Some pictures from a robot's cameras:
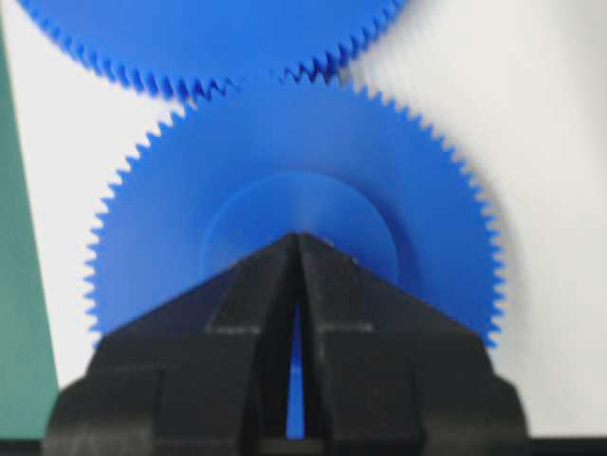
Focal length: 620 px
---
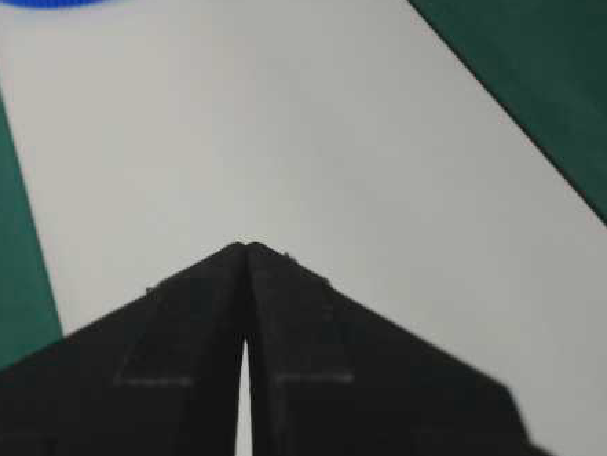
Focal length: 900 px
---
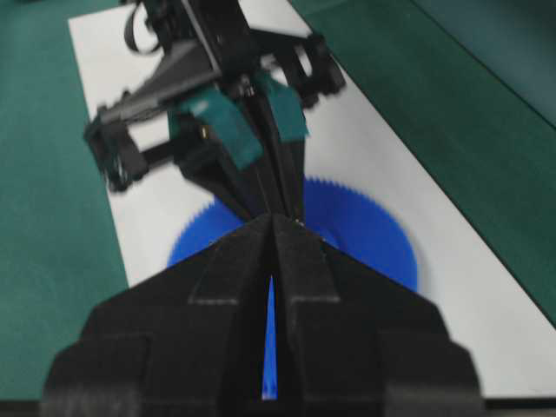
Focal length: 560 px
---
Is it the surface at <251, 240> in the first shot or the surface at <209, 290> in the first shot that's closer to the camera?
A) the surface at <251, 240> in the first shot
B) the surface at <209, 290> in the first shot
B)
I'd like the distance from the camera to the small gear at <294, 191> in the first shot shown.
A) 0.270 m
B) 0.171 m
B)
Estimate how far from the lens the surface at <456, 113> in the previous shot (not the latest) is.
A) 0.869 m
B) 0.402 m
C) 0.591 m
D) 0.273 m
B)
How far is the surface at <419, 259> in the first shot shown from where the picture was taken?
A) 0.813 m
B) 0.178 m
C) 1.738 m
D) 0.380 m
B)
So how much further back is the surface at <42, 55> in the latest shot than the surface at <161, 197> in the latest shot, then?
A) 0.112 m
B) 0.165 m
B)
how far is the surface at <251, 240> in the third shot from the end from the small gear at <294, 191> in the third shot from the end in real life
0.018 m
